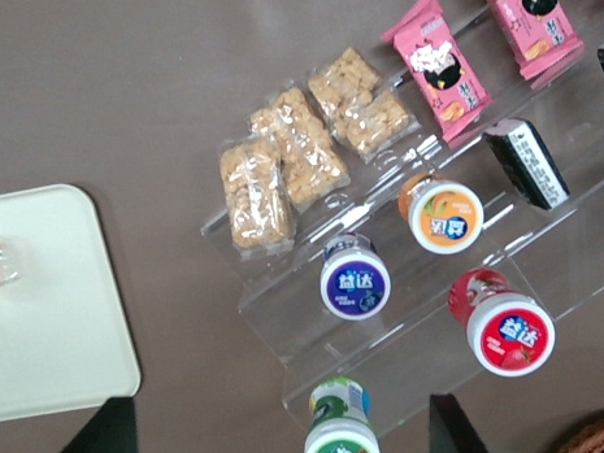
Question: what is distance of the green gum at <342, 448> to the camera
Answer: ~34.9 centimeters.

Question: Find the distance between the point at <490, 159> and the camera.
Answer: ~52.5 centimeters.

Question: Distance from camera: which is greater, the point at <65, 217> or the point at <339, 423>?
Answer: The point at <65, 217>.

Question: How far does the camera sit from the point at <446, 159>?
Answer: ~52.6 centimeters.

Question: From the camera, how far is the point at <320, 352>?
Answer: ~51.6 centimeters.

Question: I want to know how far the point at <196, 304> is from the camera.
Answer: ~58.2 centimeters.

Question: Give me the depth of the point at <316, 139>.
Answer: ~48.9 centimeters.

